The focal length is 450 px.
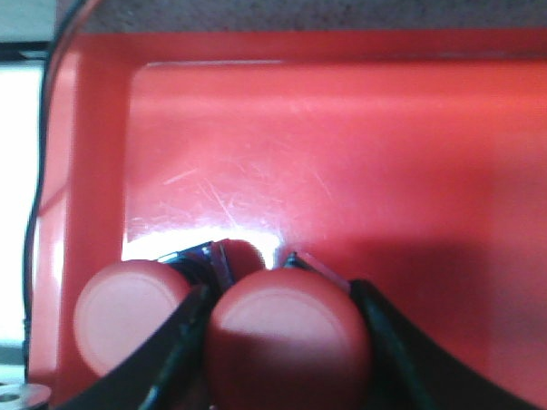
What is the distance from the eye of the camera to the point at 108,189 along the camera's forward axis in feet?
0.685

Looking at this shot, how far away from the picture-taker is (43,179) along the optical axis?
188mm

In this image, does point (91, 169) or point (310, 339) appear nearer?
point (310, 339)

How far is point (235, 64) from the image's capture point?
21.4cm

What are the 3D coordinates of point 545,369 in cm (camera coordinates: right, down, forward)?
(11.5, 7.0, 19.1)

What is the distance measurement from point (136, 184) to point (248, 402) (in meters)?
0.152

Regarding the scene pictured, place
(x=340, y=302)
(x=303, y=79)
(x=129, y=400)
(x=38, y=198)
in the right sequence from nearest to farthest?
(x=129, y=400) → (x=340, y=302) → (x=38, y=198) → (x=303, y=79)

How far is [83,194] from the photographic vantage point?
19.7 centimetres

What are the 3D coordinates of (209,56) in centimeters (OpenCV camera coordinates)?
(-3.0, -7.0, 21.1)

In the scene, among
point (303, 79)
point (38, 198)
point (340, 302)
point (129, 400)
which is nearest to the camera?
point (129, 400)

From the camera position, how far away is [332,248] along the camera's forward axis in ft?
0.668

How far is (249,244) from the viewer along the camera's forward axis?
0.208m

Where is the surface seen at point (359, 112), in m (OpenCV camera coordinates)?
(0.040, -0.043, 0.206)

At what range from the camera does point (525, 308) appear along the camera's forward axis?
19.4cm

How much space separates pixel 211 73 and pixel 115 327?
0.428ft

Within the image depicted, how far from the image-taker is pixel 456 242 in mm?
198

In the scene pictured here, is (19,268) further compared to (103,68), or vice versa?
(19,268)

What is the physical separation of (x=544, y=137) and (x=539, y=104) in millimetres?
15

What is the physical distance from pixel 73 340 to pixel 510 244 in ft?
0.629

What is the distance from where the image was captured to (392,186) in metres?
0.202

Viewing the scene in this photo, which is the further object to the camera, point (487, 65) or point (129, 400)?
point (487, 65)
